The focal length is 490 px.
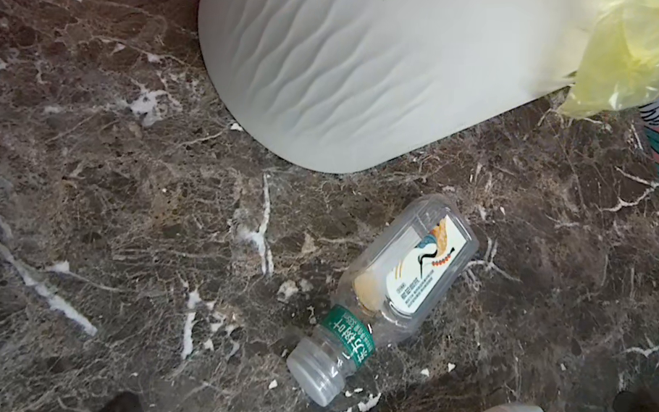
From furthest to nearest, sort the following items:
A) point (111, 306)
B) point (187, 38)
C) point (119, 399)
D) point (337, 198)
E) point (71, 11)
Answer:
point (337, 198), point (187, 38), point (71, 11), point (111, 306), point (119, 399)

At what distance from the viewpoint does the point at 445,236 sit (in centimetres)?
37.2

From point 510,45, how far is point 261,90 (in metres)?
0.18

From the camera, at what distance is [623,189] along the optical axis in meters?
0.62

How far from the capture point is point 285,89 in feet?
1.01

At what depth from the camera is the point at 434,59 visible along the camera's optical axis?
8.81 inches

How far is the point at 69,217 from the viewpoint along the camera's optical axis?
0.32 meters

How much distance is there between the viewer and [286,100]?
317 mm

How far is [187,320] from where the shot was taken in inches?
13.47

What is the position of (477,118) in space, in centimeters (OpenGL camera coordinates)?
(9.1, 5.1, -28.8)

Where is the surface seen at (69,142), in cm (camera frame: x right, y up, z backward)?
(-16.4, 4.1, -32.9)

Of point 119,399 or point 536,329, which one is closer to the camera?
point 119,399

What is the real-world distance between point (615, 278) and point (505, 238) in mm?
184

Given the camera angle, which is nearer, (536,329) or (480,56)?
(480,56)

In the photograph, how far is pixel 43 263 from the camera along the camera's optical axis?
31.2 cm

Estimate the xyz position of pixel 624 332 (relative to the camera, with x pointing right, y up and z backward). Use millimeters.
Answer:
(345, -136, -558)

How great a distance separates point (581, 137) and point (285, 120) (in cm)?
45.1

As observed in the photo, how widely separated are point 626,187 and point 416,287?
446mm

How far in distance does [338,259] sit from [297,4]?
0.21m

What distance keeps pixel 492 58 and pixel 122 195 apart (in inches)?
9.83

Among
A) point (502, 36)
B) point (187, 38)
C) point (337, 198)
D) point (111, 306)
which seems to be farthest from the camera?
point (337, 198)

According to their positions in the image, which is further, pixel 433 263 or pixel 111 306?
pixel 433 263

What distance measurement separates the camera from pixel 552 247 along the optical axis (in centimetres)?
53.0
